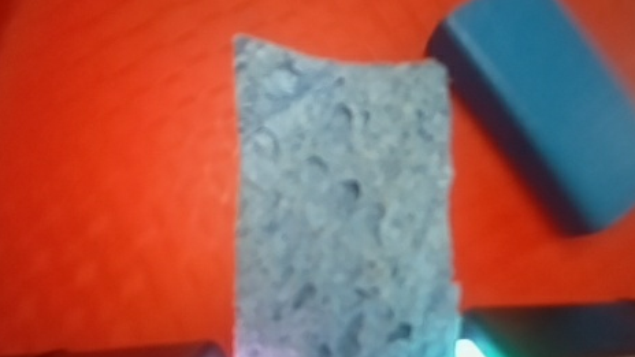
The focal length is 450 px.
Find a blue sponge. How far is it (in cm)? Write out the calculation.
Pixel: (538, 85)
Edge pixels: (498, 143), (604, 63)
Size in pixels = sqrt((604 - 498)**2 + (143 - 63)**2) = 133 px
Real size ~ 3.0 cm
Depth = focal length * real size / size in pixels = 450 * 3.0 / 133 = 10.2 cm
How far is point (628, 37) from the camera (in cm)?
12.3
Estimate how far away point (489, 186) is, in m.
0.113
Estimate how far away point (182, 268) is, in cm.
10.3
